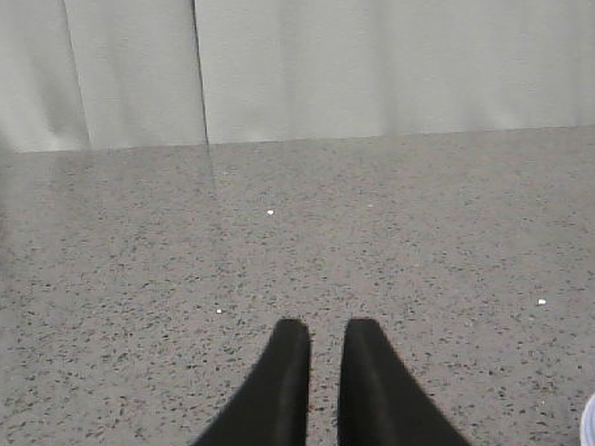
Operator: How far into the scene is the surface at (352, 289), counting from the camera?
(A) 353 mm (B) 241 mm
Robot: A
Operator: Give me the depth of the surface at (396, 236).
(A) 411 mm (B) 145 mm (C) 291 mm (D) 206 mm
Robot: A
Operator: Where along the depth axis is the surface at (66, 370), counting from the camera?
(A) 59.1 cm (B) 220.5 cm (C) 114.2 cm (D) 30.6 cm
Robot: D
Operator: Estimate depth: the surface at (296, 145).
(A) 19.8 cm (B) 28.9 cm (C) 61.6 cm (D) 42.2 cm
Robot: C
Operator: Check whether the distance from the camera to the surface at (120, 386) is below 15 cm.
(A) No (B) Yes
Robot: A
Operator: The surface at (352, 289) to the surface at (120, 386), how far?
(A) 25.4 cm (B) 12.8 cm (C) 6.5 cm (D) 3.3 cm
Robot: B
